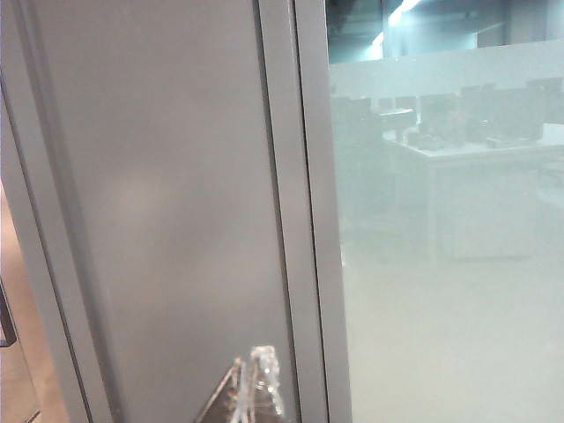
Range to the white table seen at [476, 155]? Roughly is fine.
0.39 m.
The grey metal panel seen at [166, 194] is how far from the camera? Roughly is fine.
I'd estimate 0.37 m.
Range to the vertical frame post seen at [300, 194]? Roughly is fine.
The camera is 0.35 m from the vertical frame post seen at [300, 194].
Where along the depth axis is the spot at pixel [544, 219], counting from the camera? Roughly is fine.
Its depth is about 0.40 m.
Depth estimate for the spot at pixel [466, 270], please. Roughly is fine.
0.42 m or so.
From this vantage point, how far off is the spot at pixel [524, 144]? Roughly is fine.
The depth is 0.39 m.
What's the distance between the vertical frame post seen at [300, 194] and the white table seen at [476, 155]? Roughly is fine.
Close to 0.18 m.
